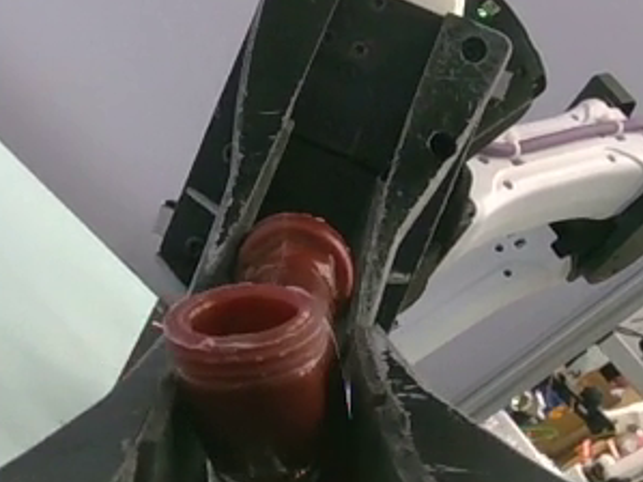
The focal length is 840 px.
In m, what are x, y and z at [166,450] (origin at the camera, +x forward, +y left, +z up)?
(0.087, 0.016, -0.022)

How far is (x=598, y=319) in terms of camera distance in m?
0.920

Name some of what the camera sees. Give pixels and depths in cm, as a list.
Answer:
- reddish-brown faucet (267, 448): 11.9 cm

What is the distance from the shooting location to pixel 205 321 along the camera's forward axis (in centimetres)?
12.4

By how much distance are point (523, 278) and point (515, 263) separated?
1.3 cm

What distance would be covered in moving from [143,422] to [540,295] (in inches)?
34.63

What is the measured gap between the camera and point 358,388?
110 millimetres

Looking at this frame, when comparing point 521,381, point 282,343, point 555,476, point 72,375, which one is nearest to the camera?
point 555,476

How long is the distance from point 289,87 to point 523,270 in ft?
1.264

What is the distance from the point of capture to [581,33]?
82.5 cm

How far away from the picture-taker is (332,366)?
0.123m

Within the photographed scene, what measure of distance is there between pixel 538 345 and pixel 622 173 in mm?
468

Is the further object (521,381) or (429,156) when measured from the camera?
(521,381)

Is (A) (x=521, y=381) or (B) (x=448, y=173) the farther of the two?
(A) (x=521, y=381)

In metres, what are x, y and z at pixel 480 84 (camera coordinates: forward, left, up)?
(0.239, -0.045, 0.044)

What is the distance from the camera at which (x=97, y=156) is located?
2.862 feet

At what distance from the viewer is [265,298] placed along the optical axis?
0.128 m

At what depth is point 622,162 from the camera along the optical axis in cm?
51.1
